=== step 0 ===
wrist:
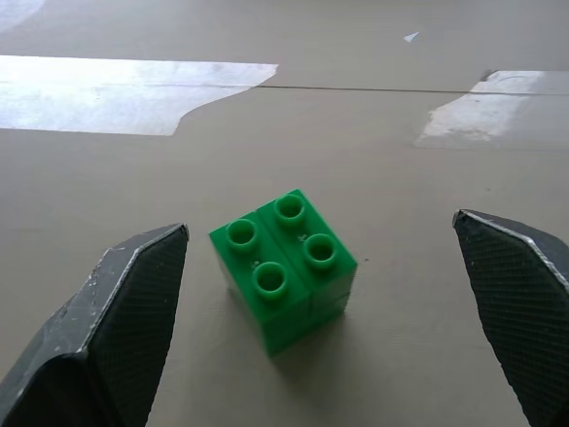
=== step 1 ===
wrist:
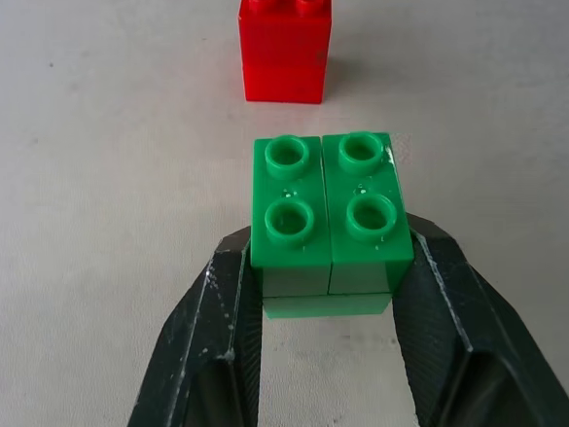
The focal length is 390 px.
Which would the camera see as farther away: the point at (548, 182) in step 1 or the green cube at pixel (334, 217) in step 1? The point at (548, 182) in step 1 is further.
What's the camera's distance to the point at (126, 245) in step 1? About 12.3 cm.
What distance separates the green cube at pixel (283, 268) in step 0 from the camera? Its depth is about 10.3 cm.
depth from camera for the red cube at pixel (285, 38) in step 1 Roughly 13.3 cm.
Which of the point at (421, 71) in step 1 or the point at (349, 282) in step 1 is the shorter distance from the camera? It's the point at (349, 282) in step 1.
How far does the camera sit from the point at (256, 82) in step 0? 21.5 cm or so.
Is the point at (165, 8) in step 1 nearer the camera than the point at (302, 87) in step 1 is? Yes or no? No
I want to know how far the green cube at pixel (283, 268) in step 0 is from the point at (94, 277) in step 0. About 4.9 cm apart.
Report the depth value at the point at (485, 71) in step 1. Looks like 16.0 cm.
